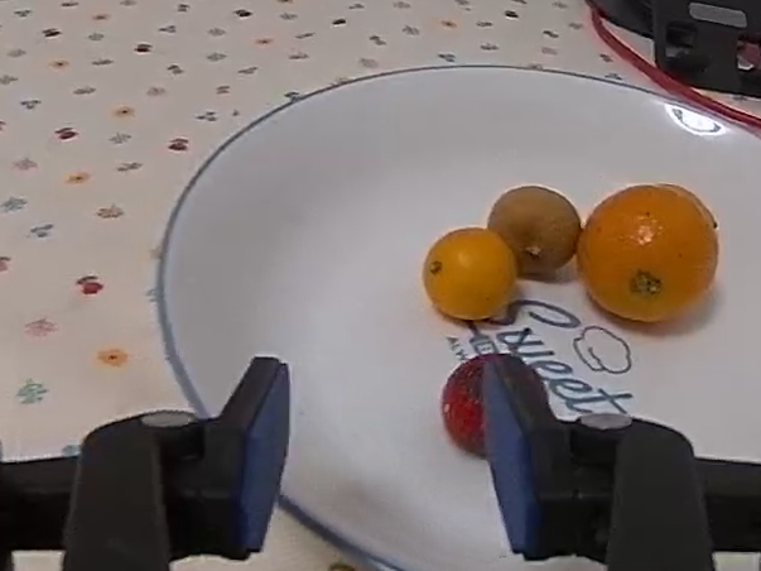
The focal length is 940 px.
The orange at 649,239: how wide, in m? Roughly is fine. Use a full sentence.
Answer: The real width of the orange at 649,239 is roughly 0.04 meters.
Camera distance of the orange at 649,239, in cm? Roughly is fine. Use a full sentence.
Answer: Looking through the camera, the orange at 649,239 is about 24 centimeters away.
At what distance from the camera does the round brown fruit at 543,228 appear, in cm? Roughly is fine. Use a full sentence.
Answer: Measured from the camera, the round brown fruit at 543,228 is 26 centimeters away.
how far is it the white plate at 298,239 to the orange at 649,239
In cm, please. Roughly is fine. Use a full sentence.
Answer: A string stretched from the white plate at 298,239 to the orange at 649,239 would measure 10 centimeters.
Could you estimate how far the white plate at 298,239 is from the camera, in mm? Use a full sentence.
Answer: In camera coordinates, the white plate at 298,239 has a depth of 262 millimeters.
